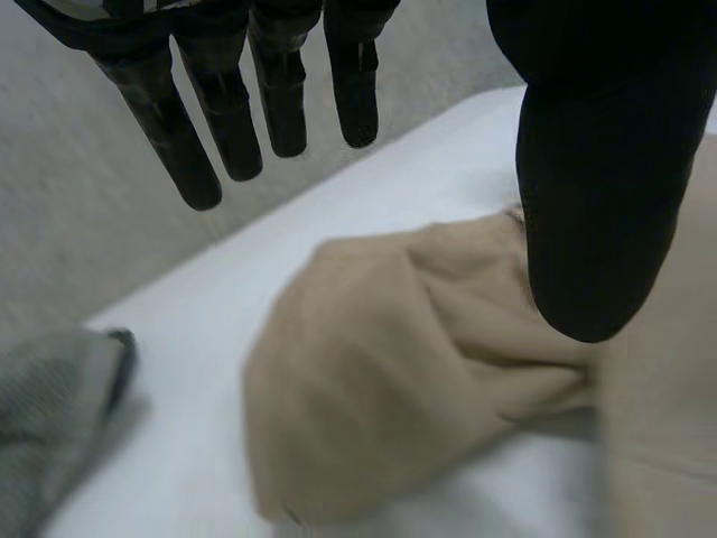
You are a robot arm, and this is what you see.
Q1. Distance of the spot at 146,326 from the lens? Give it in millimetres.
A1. 544mm

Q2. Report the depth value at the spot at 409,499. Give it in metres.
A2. 0.228m

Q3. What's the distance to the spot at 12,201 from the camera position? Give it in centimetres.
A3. 59.1cm

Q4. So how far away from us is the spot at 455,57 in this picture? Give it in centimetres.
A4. 93.5cm

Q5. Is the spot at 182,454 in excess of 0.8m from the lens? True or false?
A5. False

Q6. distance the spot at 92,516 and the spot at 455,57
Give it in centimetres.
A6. 97.5cm

